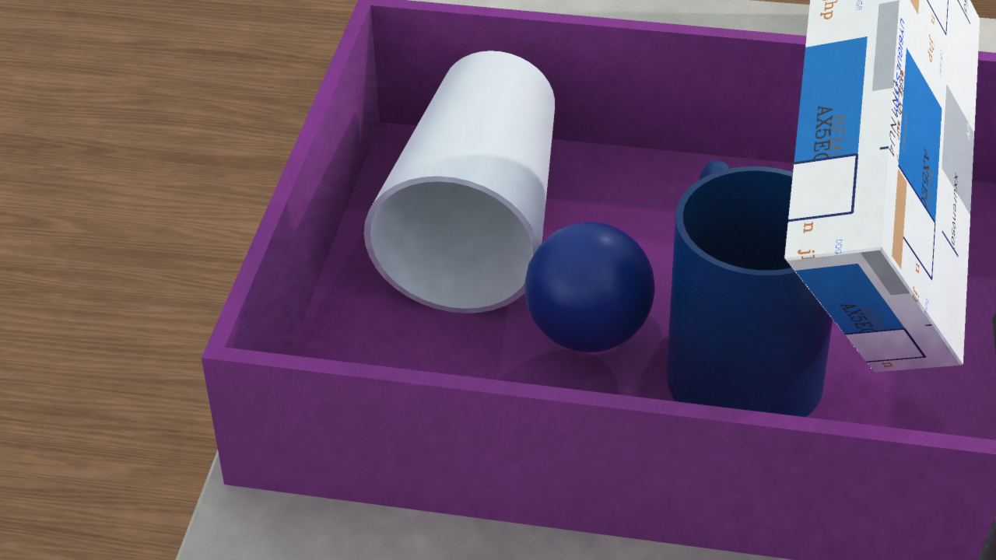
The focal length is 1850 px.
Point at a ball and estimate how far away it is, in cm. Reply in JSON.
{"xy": [589, 287], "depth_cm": 78.0}
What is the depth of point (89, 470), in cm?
204.8
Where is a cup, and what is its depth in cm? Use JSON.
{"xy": [460, 223], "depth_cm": 88.6}
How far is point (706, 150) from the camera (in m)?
0.935
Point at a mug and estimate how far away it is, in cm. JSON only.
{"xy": [741, 310], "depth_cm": 74.6}
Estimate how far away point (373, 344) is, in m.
0.839
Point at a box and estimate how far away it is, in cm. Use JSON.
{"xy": [887, 175], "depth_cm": 68.5}
